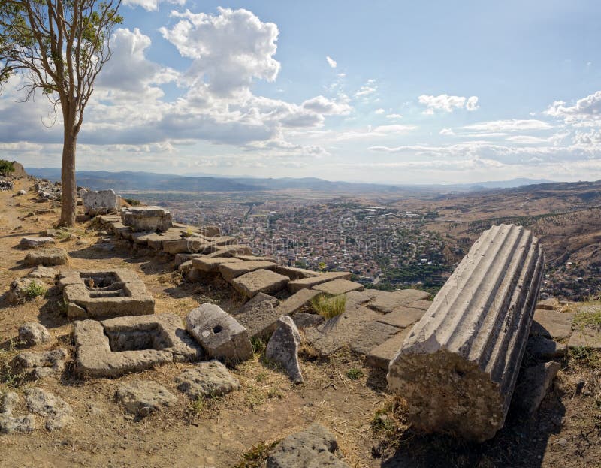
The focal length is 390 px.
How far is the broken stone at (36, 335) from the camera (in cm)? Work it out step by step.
Opposite edges: (18, 334), (50, 334)
Physical size ≈ 36.5 cm
Size in pixels = 50 - 18 = 32 px
Distance from the camera = focal length · physical size / size in pixels = 390 · 36.5 / 32 = 444.8 cm
